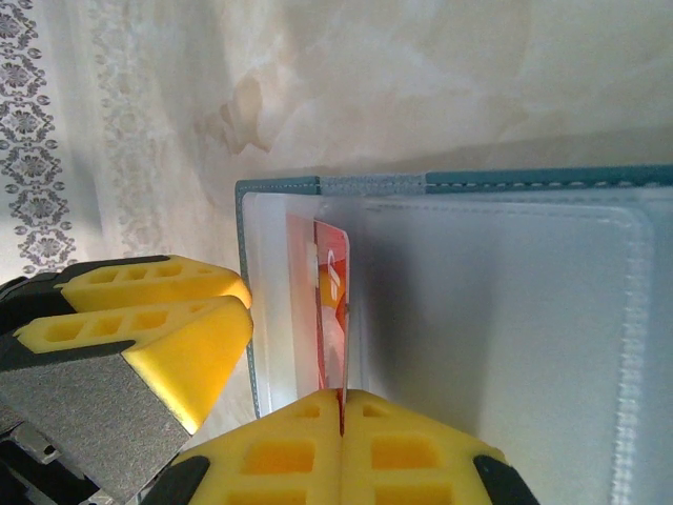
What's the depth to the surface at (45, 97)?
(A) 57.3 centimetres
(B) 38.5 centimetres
(A) 57.3 centimetres
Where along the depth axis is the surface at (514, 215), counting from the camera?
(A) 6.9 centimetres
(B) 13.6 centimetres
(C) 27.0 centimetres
(A) 6.9 centimetres
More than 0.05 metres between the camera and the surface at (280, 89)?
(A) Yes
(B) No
(A) Yes
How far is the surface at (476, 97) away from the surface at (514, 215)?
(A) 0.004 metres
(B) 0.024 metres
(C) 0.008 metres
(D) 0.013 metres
(B) 0.024 metres
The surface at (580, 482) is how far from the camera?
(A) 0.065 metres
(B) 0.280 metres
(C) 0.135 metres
(A) 0.065 metres
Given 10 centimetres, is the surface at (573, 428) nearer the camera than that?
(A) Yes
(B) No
(A) Yes
